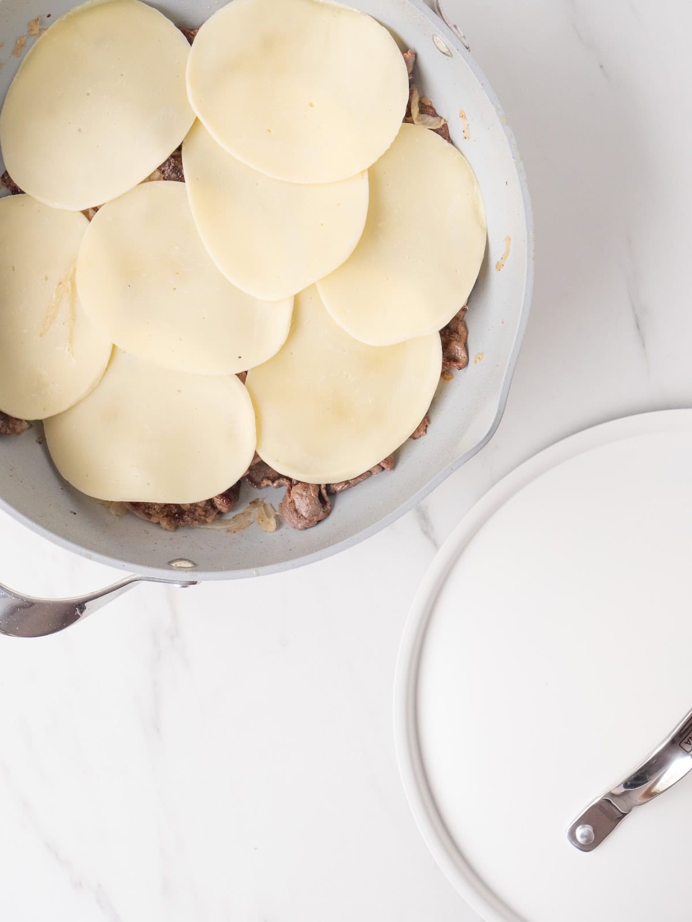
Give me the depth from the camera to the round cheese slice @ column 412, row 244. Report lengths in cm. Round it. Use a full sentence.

The round cheese slice @ column 412, row 244 sits 43 cm from the camera.

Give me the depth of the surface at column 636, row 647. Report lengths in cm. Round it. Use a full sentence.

The surface at column 636, row 647 sits 46 cm from the camera.

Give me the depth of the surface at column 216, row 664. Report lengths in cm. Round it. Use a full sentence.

The surface at column 216, row 664 sits 49 cm from the camera.

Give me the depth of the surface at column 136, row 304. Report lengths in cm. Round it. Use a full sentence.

The surface at column 136, row 304 sits 42 cm from the camera.

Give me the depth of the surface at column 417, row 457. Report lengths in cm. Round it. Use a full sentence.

The surface at column 417, row 457 sits 45 cm from the camera.

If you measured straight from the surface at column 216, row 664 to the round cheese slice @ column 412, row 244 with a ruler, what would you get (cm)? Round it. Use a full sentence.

The distance from the surface at column 216, row 664 to the round cheese slice @ column 412, row 244 is 23 cm.

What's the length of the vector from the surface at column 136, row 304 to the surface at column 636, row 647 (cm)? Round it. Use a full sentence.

The 3D distance between the surface at column 136, row 304 and the surface at column 636, row 647 comes to 29 cm.

